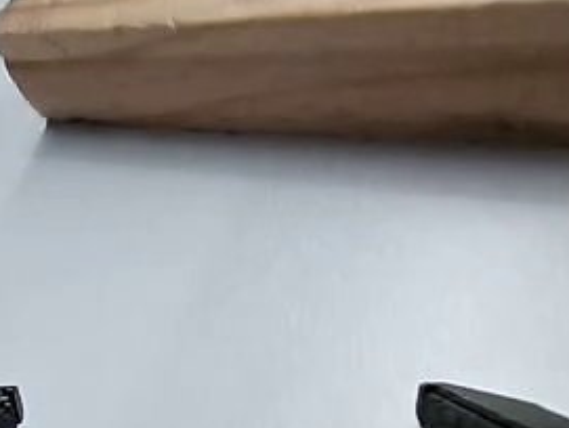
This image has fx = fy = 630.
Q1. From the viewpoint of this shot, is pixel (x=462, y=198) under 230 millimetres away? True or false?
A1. True

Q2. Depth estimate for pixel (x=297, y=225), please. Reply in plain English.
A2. Roughly 141 millimetres.

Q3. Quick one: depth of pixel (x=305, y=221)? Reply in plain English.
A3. Pixel (x=305, y=221) sits about 141 millimetres away.

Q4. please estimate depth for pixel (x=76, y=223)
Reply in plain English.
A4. Pixel (x=76, y=223) sits about 161 millimetres away.

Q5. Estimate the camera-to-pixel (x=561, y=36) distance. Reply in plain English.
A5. Pixel (x=561, y=36) sits about 122 millimetres away.

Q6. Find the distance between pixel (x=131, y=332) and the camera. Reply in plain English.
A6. It's roughly 135 millimetres from the lens.

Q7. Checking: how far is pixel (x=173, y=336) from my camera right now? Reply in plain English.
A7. It's 131 millimetres away.

